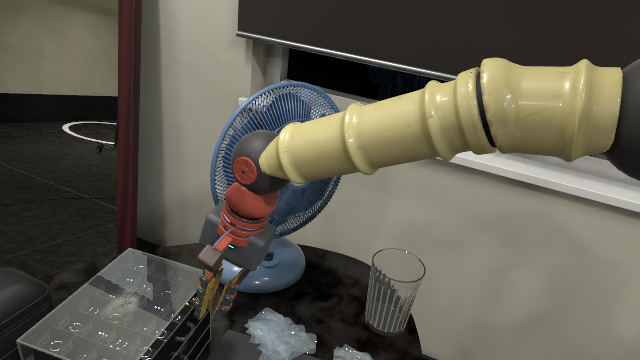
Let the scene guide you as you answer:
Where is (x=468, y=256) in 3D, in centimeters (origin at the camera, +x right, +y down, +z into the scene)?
(42.1, 21.7, 125.2)

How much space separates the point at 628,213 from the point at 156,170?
1.46 metres

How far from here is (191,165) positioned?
154.9 centimetres

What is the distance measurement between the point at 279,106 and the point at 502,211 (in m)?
0.70

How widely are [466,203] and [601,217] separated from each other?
313 millimetres

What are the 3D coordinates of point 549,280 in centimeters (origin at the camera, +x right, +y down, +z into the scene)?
(61.4, 26.9, 118.3)

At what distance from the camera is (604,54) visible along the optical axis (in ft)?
3.00

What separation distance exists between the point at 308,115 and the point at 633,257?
2.886 ft

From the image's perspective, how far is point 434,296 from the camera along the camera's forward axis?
4.425 ft

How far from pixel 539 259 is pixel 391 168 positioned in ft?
1.50

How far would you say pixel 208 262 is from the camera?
1.762 feet

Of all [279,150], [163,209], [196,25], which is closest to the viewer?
[279,150]

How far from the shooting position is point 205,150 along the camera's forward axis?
149.7cm

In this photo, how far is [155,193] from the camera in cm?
167.9

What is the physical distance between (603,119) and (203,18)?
119.8cm

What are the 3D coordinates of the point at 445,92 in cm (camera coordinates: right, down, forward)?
(11.6, -8.1, 40.7)

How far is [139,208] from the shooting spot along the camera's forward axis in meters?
1.75

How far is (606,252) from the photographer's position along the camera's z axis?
1.10 meters

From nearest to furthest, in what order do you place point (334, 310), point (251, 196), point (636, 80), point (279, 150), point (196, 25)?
point (636, 80) → point (279, 150) → point (251, 196) → point (334, 310) → point (196, 25)

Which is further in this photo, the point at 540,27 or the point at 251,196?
the point at 540,27

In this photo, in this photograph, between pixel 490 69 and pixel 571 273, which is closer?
pixel 490 69

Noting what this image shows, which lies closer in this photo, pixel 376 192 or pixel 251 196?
pixel 251 196

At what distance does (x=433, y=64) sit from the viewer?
1060 millimetres
